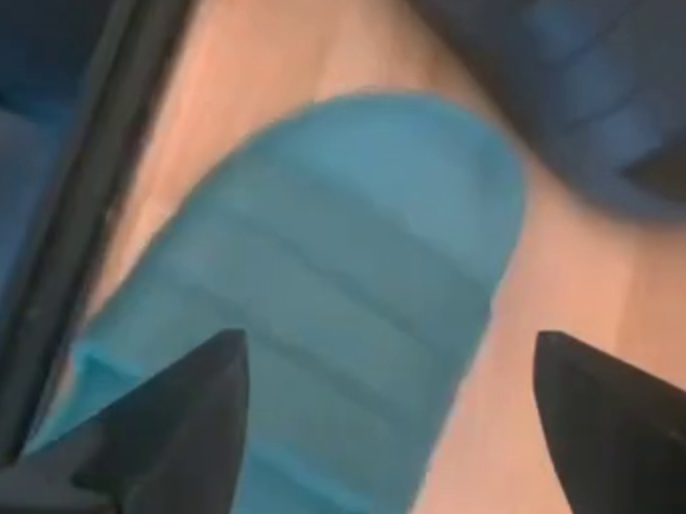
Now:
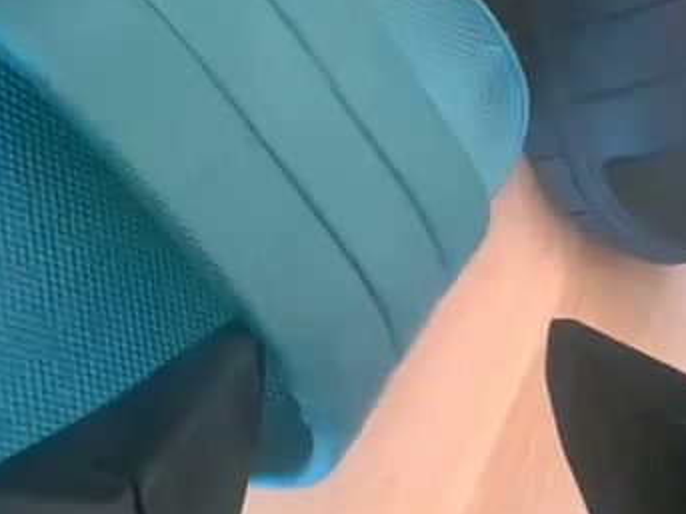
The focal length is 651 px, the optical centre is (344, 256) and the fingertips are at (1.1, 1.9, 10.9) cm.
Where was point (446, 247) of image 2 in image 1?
[450, 348]
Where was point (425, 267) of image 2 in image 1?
[432, 372]
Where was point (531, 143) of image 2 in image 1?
[549, 167]
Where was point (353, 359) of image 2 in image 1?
[383, 468]
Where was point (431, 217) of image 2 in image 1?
[429, 337]
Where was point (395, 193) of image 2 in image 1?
[396, 335]
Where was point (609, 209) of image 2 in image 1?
[642, 203]
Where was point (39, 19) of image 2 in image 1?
[132, 335]
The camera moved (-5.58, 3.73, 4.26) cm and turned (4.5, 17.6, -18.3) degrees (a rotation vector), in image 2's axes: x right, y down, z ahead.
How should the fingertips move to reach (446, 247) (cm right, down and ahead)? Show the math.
Match in image 1: (450, 348)
Lens distortion: small
Without the rotation = (450, 348) rotated by (-4.5, -17.6, 18.3) degrees = (208, 398)
Disparity in x = 208 - 446 = -238 px
Pixels from centre = 208 - 344 = -136 px
Depth = (focal length · move right - pixels from centre · move ahead) / disparity = (651 · (-5.58) - (-136) · 4.26) / (-238) = (-3632.58 - (-579.36)) / (-238) = -3053.22 / (-238) = 12.8 cm
Right of the camera = (x - centre x) · depth / focal length = (446 - 344) · 12.8 / 651 = 2.0 cm
Down from the camera = (y - centre y) · depth / focal length = (247 - 256) · 12.8 / 651 = -0.2 cm
From the fingertips = (right, down, depth) - fingertips = (2.0, -0.2, 12.8) - (1.1, 1.9, 10.9) = (0.9, -2.1, 1.9) cm
Would the fingertips close on that exact spot? no
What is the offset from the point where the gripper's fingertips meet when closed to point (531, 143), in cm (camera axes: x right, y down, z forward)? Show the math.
Match in image 1: (549, 167)
Lens distortion: small
Without the rotation = (549, 167) rotated by (-4.5, -17.6, 18.3) degrees = (354, 256)
Disparity in x = 354 - 531 = -177 px
Pixels from centre = 354 - 344 = 10 px
Depth = (focal length · move right - pixels from centre · move ahead) / disparity = (651 · (-5.58) - 10 · 4.26) / (-177) = (-3632.58 - 42.6) / (-177) = -3675.18 / (-177) = 20.8 cm
Right of the camera = (x - centre x) · depth / focal length = (531 - 344) · 20.8 / 651 = 6.0 cm
Down from the camera = (y - centre y) · depth / focal length = (143 - 256) · 20.8 / 651 = -3.6 cm
From the fingertips = (right, down, depth) - fingertips = (6.0, -3.6, 20.8) - (1.1, 1.9, 10.9) = (4.9, -5.5, 9.9) cm
Would the fingertips close on that exact spot? no
